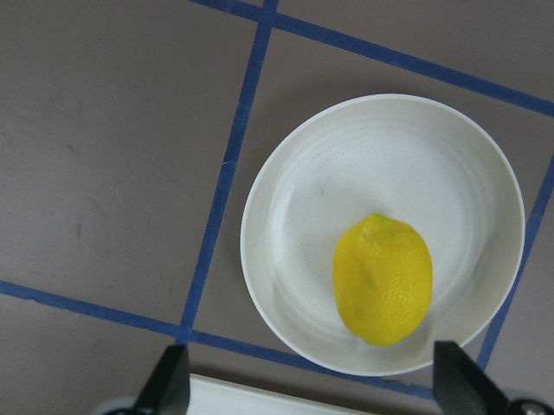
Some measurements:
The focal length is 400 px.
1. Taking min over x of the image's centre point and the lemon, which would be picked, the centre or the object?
The centre
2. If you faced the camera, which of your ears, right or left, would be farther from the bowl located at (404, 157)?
Right
